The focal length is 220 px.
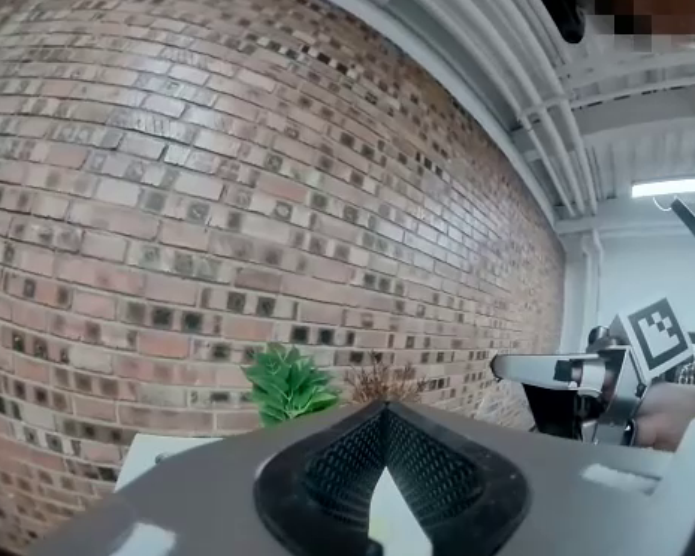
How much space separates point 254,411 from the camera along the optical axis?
50.5cm

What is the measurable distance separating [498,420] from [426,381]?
96.7 centimetres

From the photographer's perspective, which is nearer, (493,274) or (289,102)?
(289,102)

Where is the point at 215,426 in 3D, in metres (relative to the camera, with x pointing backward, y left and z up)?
(-0.455, 0.332, -0.351)

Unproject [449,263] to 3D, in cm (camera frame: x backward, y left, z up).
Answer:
(-88.2, -42.3, 6.4)

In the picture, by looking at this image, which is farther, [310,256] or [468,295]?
[468,295]

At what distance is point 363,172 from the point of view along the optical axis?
2.260 feet

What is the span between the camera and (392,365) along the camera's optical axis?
2.361ft

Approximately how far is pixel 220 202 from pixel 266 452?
0.560 metres

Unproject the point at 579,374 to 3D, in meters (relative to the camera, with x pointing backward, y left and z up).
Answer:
(-0.129, -0.206, -0.085)

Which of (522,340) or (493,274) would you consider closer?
(493,274)

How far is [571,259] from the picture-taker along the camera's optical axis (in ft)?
7.194

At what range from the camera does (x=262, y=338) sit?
20.88 inches

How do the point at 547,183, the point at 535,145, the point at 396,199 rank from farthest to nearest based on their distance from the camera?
the point at 547,183 → the point at 535,145 → the point at 396,199

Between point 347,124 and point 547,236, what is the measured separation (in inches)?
89.68

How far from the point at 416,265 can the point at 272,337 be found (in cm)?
53.2

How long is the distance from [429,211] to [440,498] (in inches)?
35.33

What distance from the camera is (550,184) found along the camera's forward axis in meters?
1.816

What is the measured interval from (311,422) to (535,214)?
2.309 metres

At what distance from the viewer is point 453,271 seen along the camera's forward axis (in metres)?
0.897

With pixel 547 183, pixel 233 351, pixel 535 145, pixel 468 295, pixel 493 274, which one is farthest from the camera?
pixel 547 183

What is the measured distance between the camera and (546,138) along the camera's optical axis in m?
1.136

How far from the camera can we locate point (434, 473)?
6.1 centimetres
